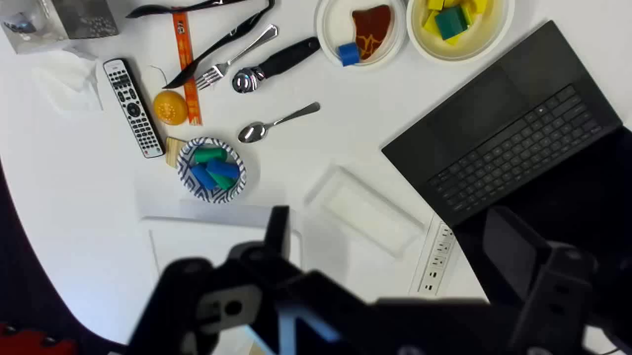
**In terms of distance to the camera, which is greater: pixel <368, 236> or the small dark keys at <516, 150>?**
Pixel <368, 236>.

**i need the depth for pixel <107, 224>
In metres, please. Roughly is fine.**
About 0.89 m.

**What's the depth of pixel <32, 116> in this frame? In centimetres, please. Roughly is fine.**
About 79 cm.

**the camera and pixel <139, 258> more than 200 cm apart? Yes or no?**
No.

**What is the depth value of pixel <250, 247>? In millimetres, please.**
About 117 mm.

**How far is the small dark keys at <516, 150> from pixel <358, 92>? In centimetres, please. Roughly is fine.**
About 31 cm.

